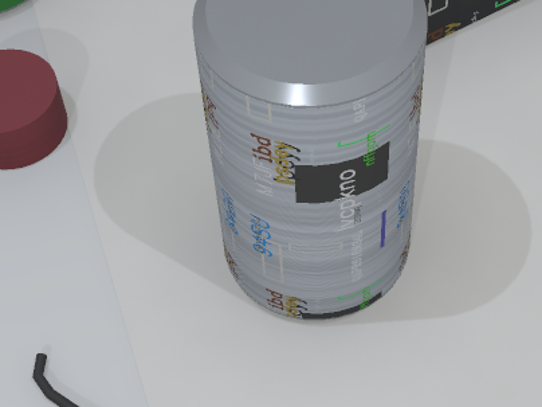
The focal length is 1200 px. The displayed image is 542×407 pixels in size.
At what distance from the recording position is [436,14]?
1.547 feet

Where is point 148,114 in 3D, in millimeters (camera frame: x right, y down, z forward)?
(-48, -35, 471)

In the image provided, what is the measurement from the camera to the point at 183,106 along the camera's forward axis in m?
0.472

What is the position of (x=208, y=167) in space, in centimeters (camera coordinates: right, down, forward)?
(-2.3, -1.4, 45.4)

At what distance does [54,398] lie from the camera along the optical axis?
1.309ft

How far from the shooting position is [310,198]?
0.351 m

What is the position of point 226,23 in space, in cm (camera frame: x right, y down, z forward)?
(-1.2, -4.9, 33.0)

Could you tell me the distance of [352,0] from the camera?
33.3 centimetres

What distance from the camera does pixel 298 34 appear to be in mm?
326

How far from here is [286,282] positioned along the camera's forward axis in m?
0.392

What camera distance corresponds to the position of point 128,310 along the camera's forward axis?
42.0 cm

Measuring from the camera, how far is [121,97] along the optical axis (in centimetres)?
47.6
